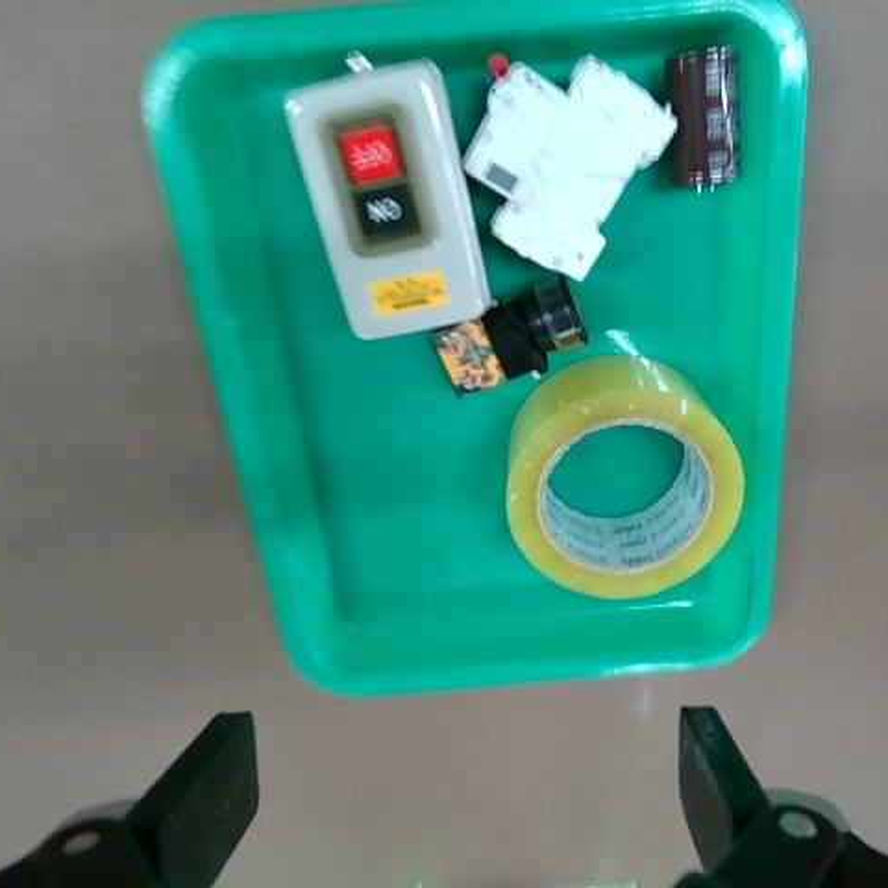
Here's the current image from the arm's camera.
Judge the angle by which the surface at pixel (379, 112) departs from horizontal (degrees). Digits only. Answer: 10
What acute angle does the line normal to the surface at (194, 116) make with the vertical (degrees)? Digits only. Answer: 54
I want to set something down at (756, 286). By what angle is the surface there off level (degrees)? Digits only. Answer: 65
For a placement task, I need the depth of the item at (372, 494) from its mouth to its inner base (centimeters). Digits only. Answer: 2.9
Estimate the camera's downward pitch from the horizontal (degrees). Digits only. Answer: 66
